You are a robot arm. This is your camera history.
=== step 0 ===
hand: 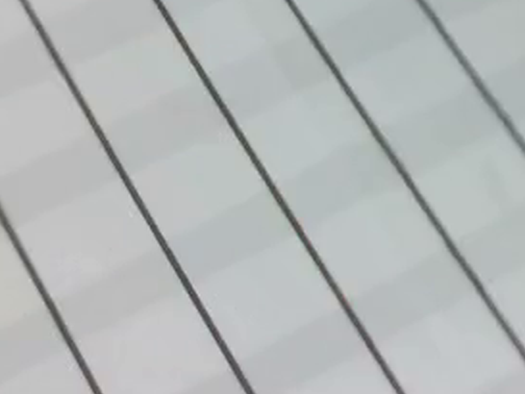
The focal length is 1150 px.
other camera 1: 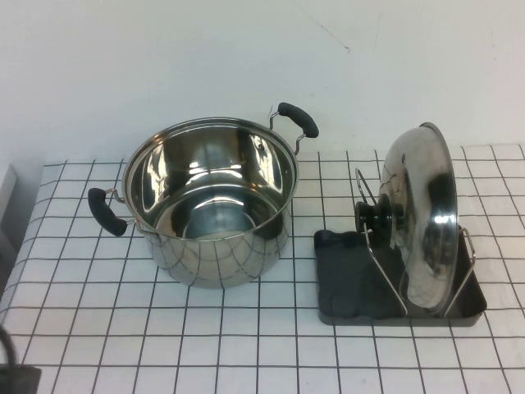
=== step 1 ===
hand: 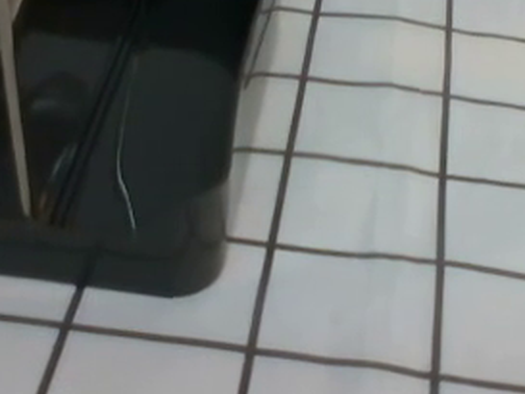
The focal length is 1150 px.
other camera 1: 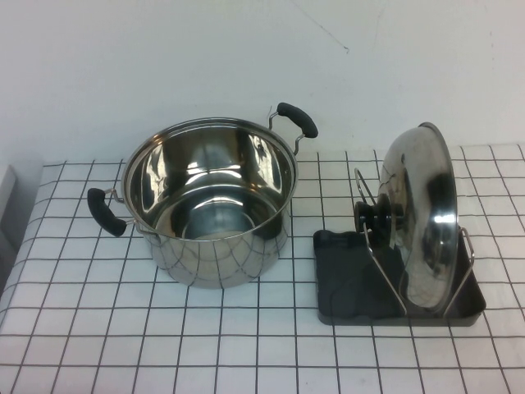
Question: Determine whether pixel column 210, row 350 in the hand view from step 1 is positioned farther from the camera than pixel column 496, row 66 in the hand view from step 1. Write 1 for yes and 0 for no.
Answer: 0

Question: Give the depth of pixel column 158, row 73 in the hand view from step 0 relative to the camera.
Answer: 0.394 metres

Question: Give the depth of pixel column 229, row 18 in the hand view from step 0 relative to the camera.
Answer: 0.401 metres

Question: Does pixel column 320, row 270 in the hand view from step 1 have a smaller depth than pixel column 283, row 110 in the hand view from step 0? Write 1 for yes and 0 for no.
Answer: 1

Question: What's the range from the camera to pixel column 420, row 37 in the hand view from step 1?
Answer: 0.414 metres

